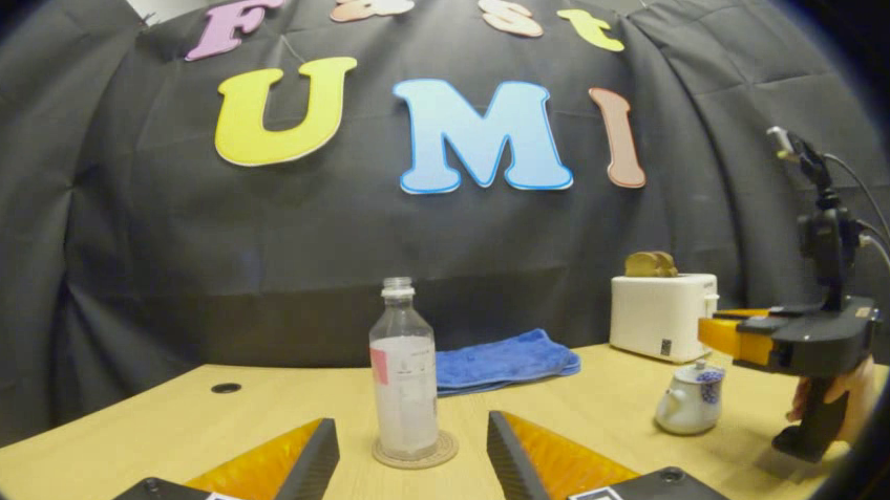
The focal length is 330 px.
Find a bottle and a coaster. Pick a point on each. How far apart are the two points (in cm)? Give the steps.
Bottle: pixel (399, 334), depth ~ 27.2 cm
Coaster: pixel (446, 448), depth ~ 29.1 cm
Difference across the image ~ 14.7 cm
Depth difference = 29.1 - 27.2 = 1.9 cm
Distance = sqrt(difference across the image**2 + depth difference**2) = sqrt(14.7**2 + 1.9**2) = 14.8 cm
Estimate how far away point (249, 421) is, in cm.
37.2
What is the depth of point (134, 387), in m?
0.563
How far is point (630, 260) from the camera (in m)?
0.545
